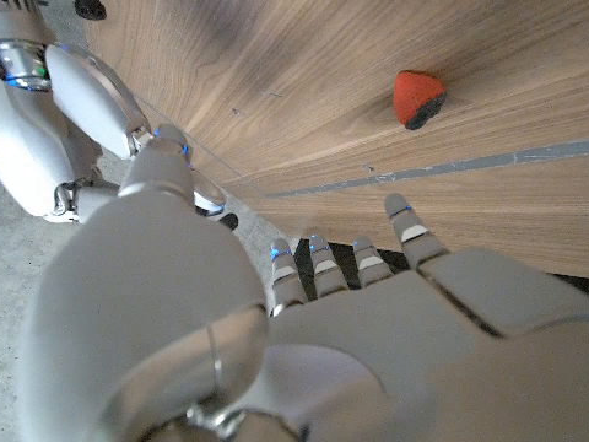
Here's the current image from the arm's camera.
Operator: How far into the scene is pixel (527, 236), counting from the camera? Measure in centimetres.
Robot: 38.5 cm
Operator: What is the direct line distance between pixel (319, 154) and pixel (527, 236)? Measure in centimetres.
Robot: 32.0 cm
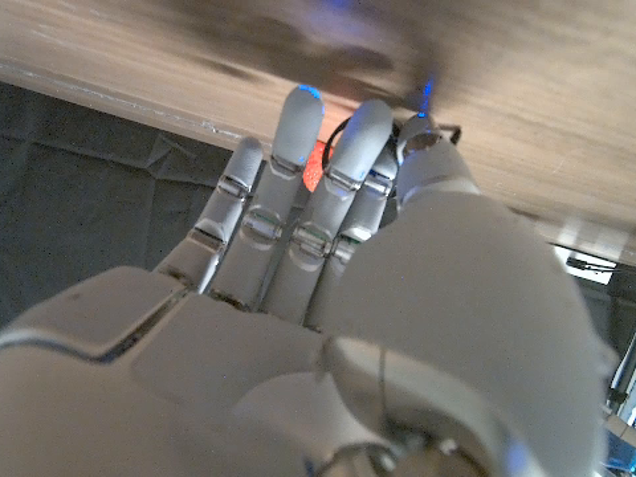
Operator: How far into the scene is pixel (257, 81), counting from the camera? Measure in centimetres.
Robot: 16.0 cm
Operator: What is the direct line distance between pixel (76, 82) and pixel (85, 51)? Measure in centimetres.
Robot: 20.1 cm
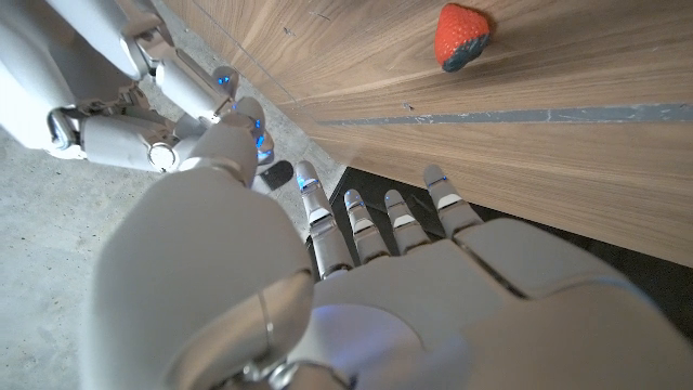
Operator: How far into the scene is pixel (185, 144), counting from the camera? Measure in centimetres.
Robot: 14.5 cm
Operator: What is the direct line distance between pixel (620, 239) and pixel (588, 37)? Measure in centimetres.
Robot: 31.5 cm
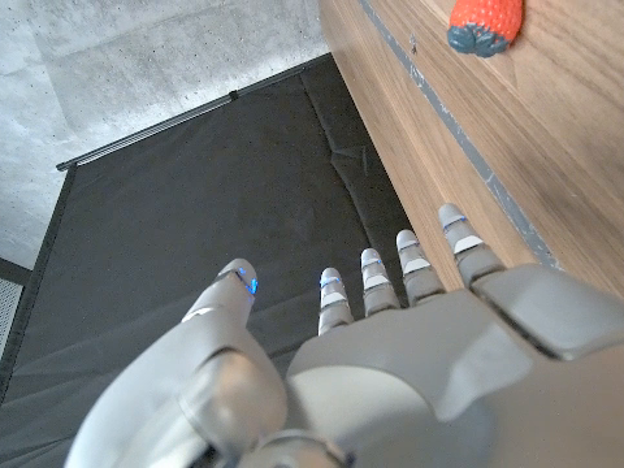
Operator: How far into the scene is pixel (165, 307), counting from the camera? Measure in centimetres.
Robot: 62.6 cm
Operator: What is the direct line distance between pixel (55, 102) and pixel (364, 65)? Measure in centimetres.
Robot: 93.9 cm
